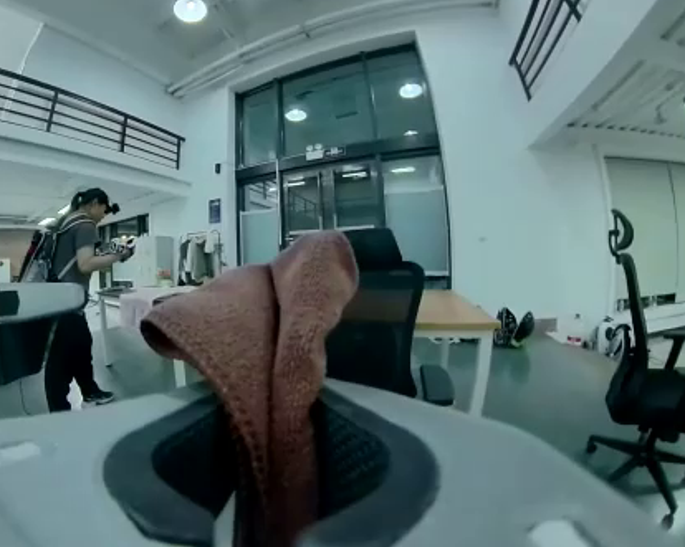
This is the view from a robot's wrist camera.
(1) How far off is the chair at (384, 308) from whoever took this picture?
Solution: 1016 millimeters.
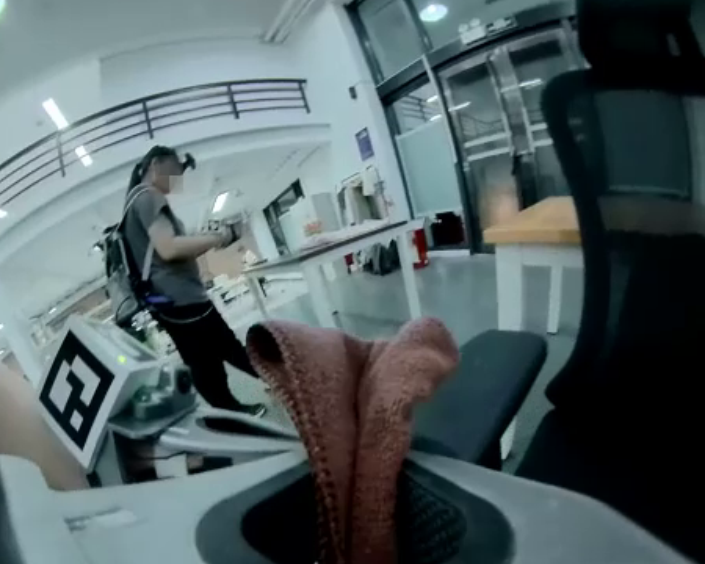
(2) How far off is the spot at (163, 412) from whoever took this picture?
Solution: 119 millimeters.
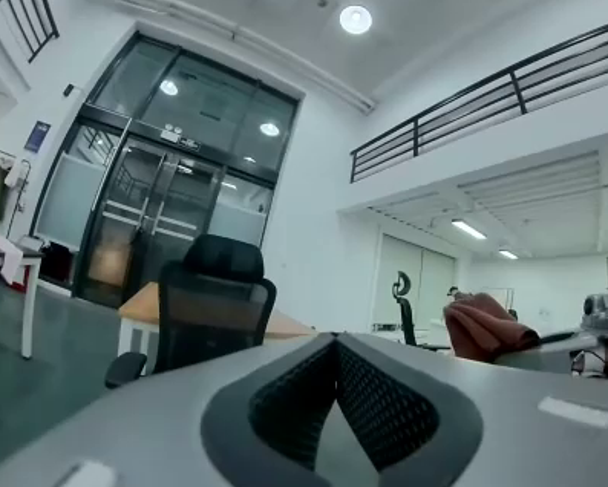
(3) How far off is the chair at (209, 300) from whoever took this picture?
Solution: 944 millimeters.
